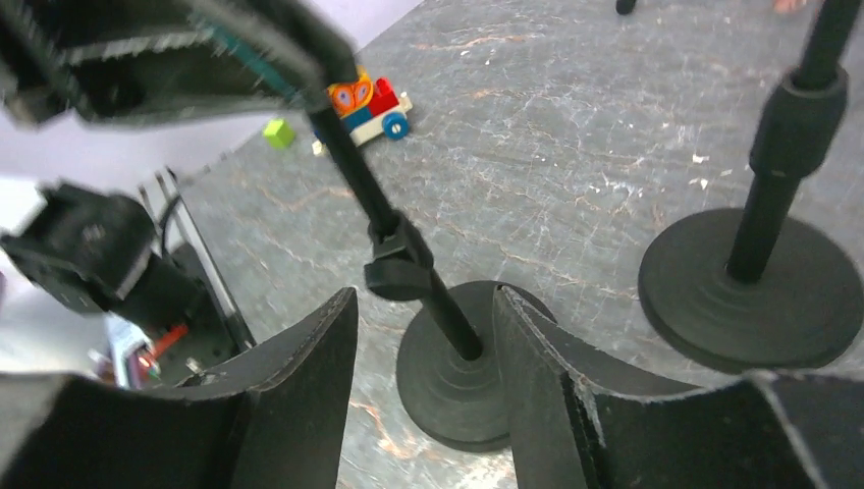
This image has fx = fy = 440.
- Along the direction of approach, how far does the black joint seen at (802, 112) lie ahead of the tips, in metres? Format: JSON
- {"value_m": 0.05}
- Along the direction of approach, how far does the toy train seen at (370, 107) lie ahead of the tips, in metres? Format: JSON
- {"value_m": 0.32}
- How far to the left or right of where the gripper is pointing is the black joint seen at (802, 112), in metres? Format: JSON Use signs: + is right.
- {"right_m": 0.13}
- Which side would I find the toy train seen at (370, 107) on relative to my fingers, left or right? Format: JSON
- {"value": "left"}
